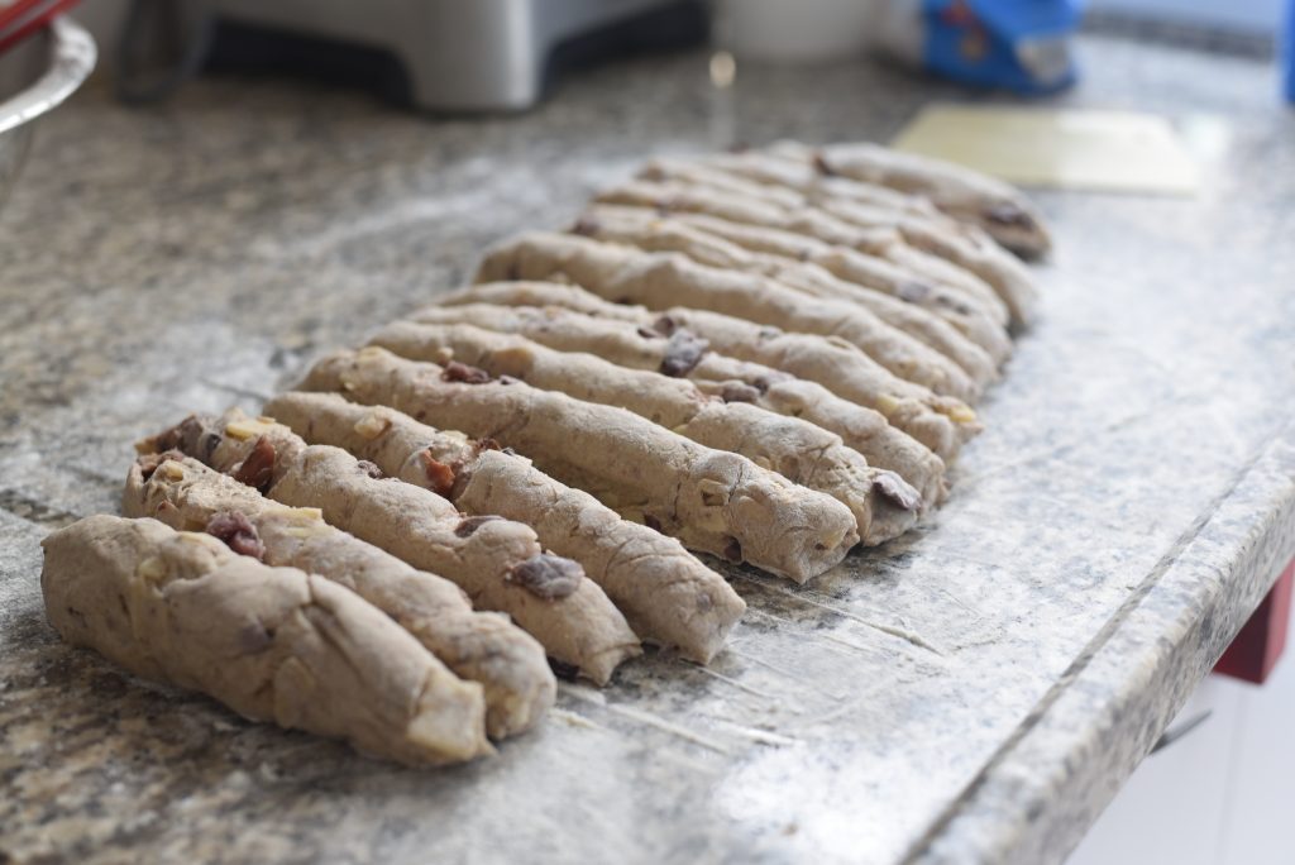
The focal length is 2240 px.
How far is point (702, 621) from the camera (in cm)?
73.4
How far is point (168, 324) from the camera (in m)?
0.95
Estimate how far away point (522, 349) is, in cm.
83.8
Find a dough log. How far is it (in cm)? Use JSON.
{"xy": [617, 462], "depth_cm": 78.7}
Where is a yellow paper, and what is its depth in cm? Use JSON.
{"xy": [1056, 148], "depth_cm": 112.7}
